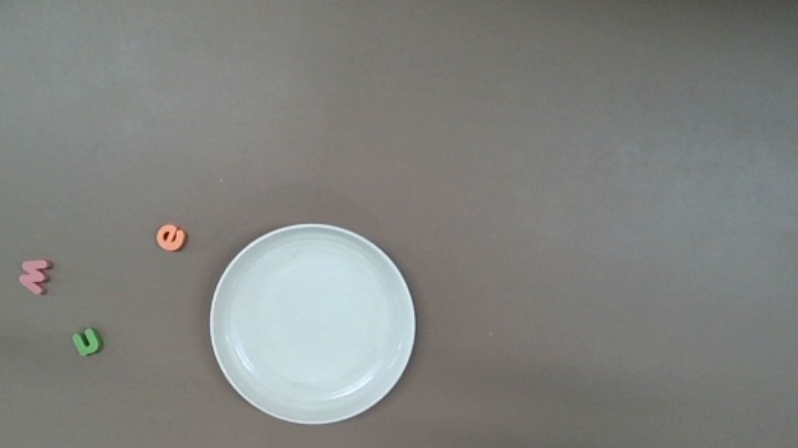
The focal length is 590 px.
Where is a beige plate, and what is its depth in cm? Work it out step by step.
Location: (312, 323)
Opposite edges: (209, 324), (416, 324)
Apparent span = 416 - 209 = 207 px
True span ~ 20.2 cm
Depth = focal length * true span / apparent span = 590 * 20.2 / 207 = 57.6 cm
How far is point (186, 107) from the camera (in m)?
0.566
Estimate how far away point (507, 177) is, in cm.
57.1
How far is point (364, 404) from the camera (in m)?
0.592
